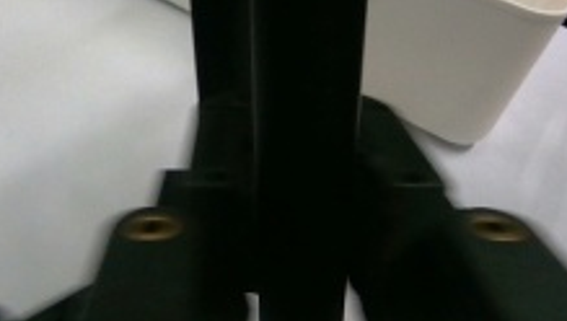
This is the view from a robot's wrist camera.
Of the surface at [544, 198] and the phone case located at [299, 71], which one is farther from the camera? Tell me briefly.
The surface at [544, 198], I'd say.

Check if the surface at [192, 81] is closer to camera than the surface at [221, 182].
No.

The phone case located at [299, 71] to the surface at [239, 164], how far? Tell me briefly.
Roughly 2.6 centimetres.

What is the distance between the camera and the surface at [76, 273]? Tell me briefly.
I'd estimate 22.7 centimetres.

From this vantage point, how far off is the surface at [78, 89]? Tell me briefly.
Around 30.6 centimetres.

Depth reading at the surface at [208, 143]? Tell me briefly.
Close to 9.4 centimetres.

